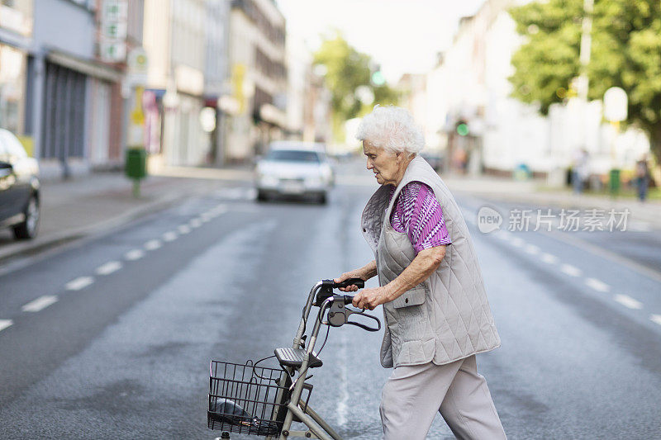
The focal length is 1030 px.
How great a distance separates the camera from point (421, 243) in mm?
3766

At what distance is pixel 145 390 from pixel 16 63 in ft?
70.8

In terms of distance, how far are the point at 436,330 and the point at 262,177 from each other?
75.9ft

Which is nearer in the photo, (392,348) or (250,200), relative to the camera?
(392,348)

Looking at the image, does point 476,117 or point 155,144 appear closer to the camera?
point 155,144

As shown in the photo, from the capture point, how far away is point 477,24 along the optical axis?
73625 mm

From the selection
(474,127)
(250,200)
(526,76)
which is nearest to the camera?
(250,200)

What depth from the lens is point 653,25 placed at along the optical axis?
33062 millimetres

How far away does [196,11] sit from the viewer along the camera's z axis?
5403cm

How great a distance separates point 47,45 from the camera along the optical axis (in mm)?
28531

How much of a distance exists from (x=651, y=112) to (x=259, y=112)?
156 feet

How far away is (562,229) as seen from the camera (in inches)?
900

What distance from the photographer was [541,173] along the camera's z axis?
53.8m

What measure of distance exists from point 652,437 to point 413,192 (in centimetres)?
264

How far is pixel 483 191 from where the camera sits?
40.6 meters

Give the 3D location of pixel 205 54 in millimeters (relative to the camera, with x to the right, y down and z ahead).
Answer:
(-6959, -9187, 57438)

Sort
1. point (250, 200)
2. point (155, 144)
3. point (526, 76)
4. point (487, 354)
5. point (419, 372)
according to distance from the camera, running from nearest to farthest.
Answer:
1. point (419, 372)
2. point (487, 354)
3. point (250, 200)
4. point (526, 76)
5. point (155, 144)

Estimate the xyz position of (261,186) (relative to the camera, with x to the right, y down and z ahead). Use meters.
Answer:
(-1.80, -0.86, 26.98)

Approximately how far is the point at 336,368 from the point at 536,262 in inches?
328

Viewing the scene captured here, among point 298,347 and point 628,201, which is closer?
point 298,347

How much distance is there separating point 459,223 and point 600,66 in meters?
31.2

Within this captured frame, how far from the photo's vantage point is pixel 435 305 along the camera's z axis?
3859mm

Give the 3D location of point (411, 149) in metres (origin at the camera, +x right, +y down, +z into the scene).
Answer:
(0.31, -0.27, 3.96)
